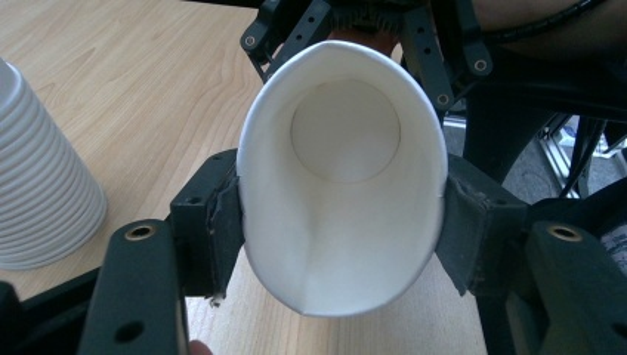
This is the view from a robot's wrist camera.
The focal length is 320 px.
- How wide is the white paper cup seen at 342,151 where the fingers would close on it? Report lengths in mm. A rough figure will do. Tell me briefly.
- 60 millimeters, roughly.
